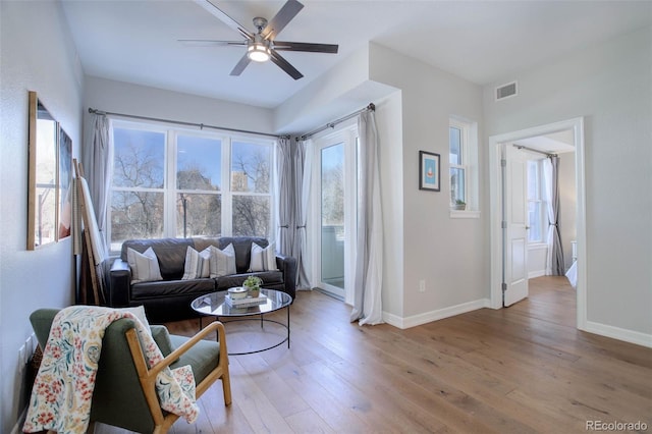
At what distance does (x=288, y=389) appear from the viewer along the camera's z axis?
7.13 feet

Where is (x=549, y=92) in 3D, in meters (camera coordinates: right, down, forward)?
(2.51, -1.40, 3.54)

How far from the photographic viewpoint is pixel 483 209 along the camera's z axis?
420cm

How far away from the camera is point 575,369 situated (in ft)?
8.00

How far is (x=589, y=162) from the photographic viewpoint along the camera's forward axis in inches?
127

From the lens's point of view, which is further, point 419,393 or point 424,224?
point 424,224

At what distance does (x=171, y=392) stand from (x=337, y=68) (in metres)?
3.39

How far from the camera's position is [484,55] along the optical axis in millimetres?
3422

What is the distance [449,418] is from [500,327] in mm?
1911

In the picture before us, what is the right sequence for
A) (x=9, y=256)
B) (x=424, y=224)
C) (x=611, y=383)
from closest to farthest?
(x=9, y=256)
(x=611, y=383)
(x=424, y=224)

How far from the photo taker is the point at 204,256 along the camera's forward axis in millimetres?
4027

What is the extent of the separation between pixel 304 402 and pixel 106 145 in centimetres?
373

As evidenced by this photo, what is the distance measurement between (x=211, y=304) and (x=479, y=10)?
3465 millimetres

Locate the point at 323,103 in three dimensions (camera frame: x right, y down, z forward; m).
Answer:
(-0.03, -1.39, 3.85)

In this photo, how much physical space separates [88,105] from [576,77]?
559 cm

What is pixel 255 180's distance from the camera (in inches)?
203

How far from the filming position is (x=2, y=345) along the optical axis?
140 cm

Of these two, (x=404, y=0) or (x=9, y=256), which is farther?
(x=404, y=0)

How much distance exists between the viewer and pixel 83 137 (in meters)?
3.76

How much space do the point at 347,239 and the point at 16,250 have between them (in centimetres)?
339

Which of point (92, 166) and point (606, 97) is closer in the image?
point (606, 97)

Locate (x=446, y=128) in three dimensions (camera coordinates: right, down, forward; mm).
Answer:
(1464, -1069, 3828)

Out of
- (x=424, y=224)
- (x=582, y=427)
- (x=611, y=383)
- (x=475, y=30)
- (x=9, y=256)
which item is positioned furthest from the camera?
(x=424, y=224)
